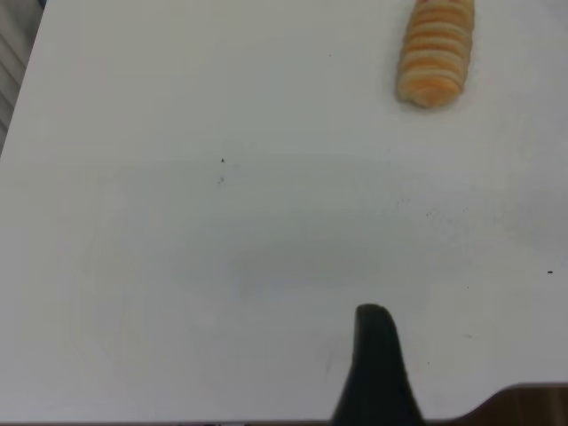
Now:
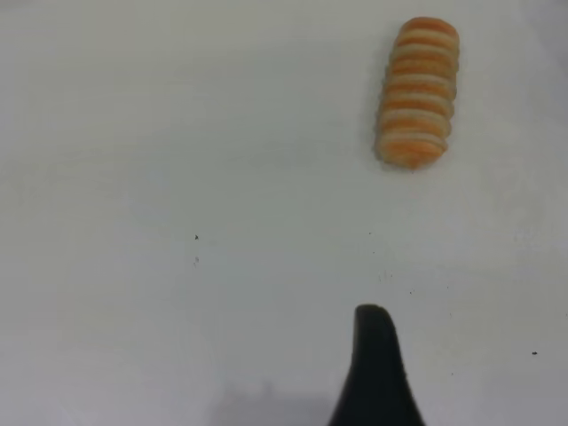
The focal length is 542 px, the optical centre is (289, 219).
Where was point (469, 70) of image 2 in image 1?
[484, 33]
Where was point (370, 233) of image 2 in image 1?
[389, 163]
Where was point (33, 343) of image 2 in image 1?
[56, 242]
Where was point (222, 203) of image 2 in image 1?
[248, 132]
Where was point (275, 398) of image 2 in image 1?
[291, 302]
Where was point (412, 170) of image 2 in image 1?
[430, 112]
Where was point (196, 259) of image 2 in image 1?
[220, 178]
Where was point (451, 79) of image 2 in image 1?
[468, 31]
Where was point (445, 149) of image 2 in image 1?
[462, 91]
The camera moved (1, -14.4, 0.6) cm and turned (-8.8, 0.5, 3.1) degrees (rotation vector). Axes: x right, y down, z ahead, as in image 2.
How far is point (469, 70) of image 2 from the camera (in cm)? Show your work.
In image 1: (484, 33)
Lens distortion: small
Without the rotation = (484, 33) rotated by (8.8, -0.5, -3.1) degrees = (479, -76)
Disparity in y = -76 - 70 = -146 px
Pixels from centre = -76 - 219 = -295 px
Depth = (focal length × move down - pixels from centre × move ahead) / disparity = (542 × (-14.4) - (-295) × 0.6) / (-146) = (-7804.8 - (-177)) / (-146) = -7627.8 / (-146) = 52.2 cm
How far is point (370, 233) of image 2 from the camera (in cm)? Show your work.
In image 1: (389, 163)
Lens distortion: small
Without the rotation = (389, 163) rotated by (8.8, -0.5, -3.1) degrees = (381, 72)
Disparity in y = 72 - 233 = -161 px
Pixels from centre = 72 - 219 = -147 px
Depth = (focal length × move down - pixels from centre × move ahead) / disparity = (542 × (-14.4) - (-147) × 0.6) / (-161) = (-7804.8 - (-88.2)) / (-161) = -7716.6 / (-161) = 47.9 cm
